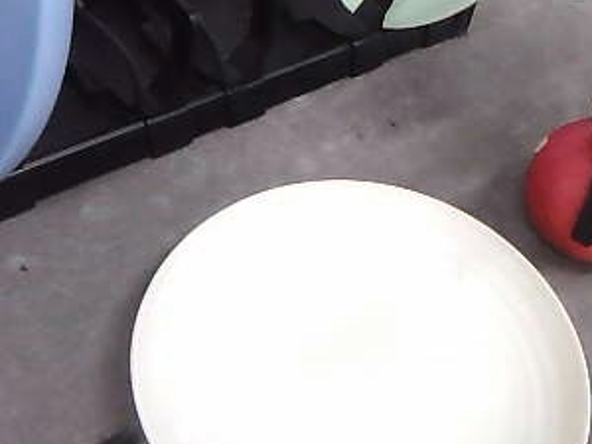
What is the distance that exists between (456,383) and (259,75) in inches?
8.01

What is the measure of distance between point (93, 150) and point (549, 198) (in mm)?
231

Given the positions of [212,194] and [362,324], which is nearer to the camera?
[362,324]

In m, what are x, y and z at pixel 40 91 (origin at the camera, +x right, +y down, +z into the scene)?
(-0.091, -0.047, 0.351)

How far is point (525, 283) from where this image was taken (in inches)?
17.46

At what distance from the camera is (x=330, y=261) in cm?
45.1

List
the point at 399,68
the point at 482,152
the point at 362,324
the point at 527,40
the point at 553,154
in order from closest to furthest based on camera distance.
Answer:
the point at 362,324, the point at 553,154, the point at 482,152, the point at 399,68, the point at 527,40

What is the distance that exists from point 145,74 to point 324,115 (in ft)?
0.334

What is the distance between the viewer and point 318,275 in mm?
446

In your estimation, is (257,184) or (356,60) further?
(356,60)

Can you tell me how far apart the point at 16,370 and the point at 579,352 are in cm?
25.1

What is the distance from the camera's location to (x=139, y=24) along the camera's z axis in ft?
1.744

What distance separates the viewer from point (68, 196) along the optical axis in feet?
1.524

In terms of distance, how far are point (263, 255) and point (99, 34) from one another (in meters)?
0.156

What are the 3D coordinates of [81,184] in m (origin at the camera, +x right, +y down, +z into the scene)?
(-0.104, -0.018, 0.470)

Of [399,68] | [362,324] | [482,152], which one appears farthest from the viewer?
[399,68]

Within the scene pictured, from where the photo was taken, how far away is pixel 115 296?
43.2 centimetres

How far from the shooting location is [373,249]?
1.505 feet

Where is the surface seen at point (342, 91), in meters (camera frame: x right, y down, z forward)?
(0.028, -0.079, 0.545)

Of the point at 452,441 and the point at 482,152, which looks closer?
the point at 452,441

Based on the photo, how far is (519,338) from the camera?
0.433 m

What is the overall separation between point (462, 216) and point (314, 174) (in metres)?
0.088

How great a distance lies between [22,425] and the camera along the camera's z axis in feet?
1.269
